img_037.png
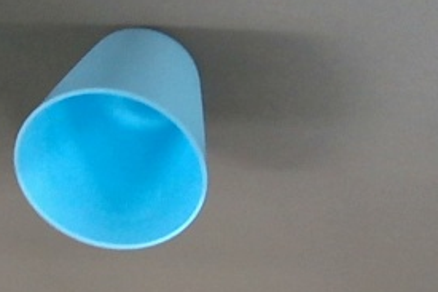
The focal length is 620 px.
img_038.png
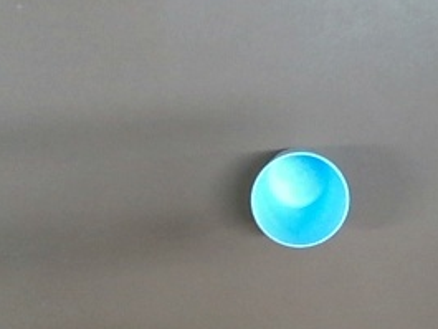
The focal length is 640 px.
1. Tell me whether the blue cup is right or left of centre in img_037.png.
left
